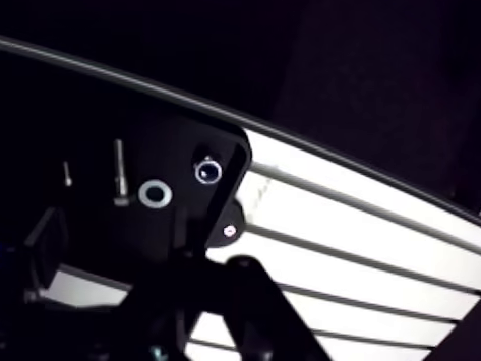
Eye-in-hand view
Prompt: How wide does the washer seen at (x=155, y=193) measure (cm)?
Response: The washer seen at (x=155, y=193) is approximately 2.5 centimetres in width.

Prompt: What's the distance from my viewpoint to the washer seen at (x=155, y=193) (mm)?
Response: Measured from the camera, the washer seen at (x=155, y=193) is 281 millimetres away.

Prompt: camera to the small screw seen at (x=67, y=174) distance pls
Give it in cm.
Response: In camera coordinates, the small screw seen at (x=67, y=174) has a depth of 27.0 centimetres.

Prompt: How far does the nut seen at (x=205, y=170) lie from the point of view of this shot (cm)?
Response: The camera sees the nut seen at (x=205, y=170) at a depth of 26.4 centimetres.

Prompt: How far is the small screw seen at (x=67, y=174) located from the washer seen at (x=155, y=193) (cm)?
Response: distance from the small screw seen at (x=67, y=174) to the washer seen at (x=155, y=193) is roughly 6.5 centimetres

